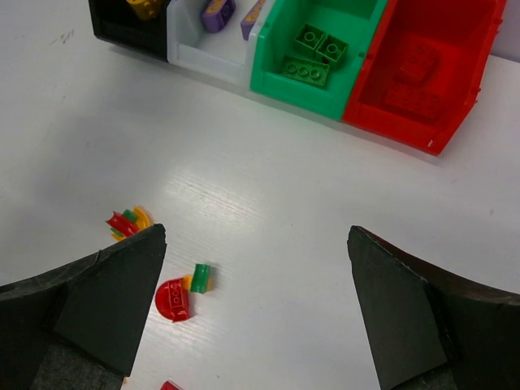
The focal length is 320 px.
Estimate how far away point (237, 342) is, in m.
0.37
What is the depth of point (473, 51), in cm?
36.4
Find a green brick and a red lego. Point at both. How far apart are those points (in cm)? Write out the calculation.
Green brick: at (309, 72), depth ≈ 41.6 cm
Red lego: at (172, 302), depth ≈ 36.7 cm
Offset in the image plane ≈ 32.8 cm
Depth offset = 41.6 − 36.7 = 4.9 cm
Straight-line distance = √(offset in the image plane² + depth offset²) = √(32.8² + 4.9²) = 33.2 cm
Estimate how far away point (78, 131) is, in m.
0.45
